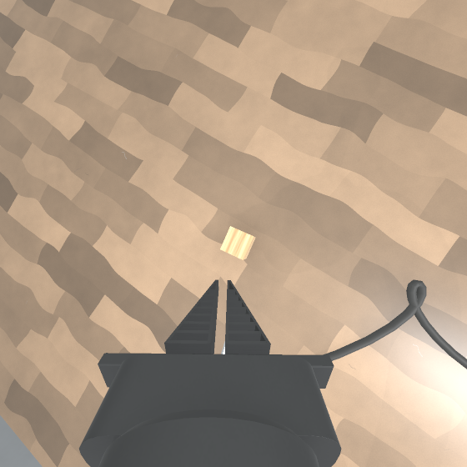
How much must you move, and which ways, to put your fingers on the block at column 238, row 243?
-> 13 mm right / 17 mm up / 39 mm forward
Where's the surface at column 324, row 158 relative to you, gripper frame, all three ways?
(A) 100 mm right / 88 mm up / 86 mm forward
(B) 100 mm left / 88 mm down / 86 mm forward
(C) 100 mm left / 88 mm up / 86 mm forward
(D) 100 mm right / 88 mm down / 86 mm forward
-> (A)
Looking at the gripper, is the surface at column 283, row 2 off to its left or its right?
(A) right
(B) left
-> (A)
